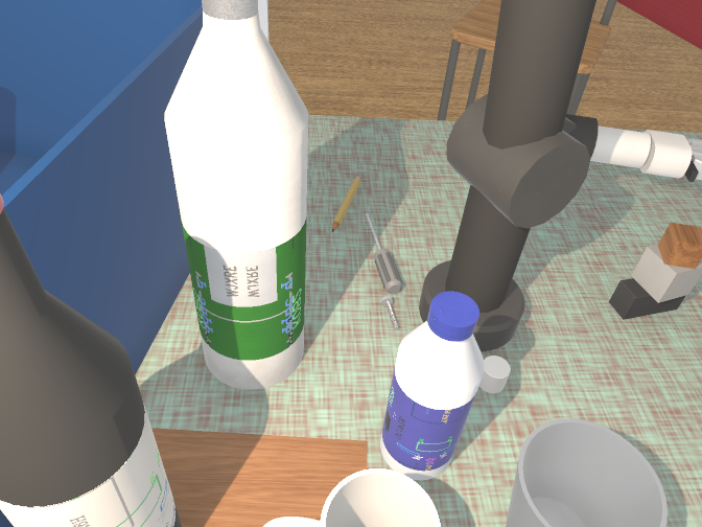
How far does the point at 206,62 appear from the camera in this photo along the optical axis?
1.039ft

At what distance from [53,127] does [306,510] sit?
1.723ft

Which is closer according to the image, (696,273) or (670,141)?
(696,273)

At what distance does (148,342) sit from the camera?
0.504 meters

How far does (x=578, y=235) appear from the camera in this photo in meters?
0.671

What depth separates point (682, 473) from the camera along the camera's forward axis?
0.452m

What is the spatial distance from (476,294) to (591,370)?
0.134 meters

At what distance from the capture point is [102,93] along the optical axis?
62.8 centimetres

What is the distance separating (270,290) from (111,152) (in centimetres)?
14.2

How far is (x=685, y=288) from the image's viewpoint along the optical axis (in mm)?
548

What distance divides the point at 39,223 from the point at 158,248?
0.169 metres

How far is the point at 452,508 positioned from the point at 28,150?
626 millimetres

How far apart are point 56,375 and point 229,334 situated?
21.0 cm

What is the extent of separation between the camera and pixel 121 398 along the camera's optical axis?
255 mm

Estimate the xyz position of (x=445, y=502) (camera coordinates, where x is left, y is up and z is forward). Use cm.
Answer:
(-7.0, -17.8, 42.3)

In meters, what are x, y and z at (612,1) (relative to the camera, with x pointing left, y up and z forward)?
(-0.839, 0.839, 1.805)

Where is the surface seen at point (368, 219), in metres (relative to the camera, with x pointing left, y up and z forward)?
(-0.020, 0.050, 0.648)

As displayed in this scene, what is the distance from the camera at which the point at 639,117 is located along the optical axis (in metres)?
2.402

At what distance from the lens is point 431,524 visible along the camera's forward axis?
333mm
